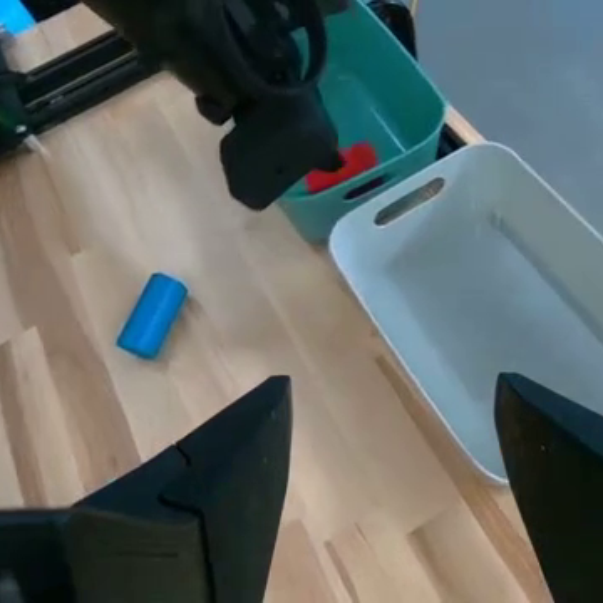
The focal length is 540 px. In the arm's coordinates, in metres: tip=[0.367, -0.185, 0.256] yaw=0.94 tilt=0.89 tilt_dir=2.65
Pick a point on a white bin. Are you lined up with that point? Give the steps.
White bin: pixel (541, 319)
Going straight down, the gripper lands at: (435, 543)
Gap right in the image ≈ 0.085 m
Gap up in the image ≈ 0.146 m
Image right, in the arm's axes = (cos(yaw), sin(yaw)) = (cos(0.94), sin(0.94)) = (0.590, 0.808)
Image up, in the arm's axes = (-sin(yaw), cos(yaw)) = (-0.808, 0.590)
Move = gap right * image right + gap up * image up = 0.085 * (0.590, 0.808) + 0.146 * (-0.808, 0.590) = (-0.068, 0.155) m
Target = tip + move = (0.367, -0.185) + (-0.068, 0.155) = (0.299, -0.030) m
Distance to move = sqrt((-0.068)^2 + 0.155^2) = 0.169 m
Lined up (within 0.02 m)? 0.169 >= 0.02, so no
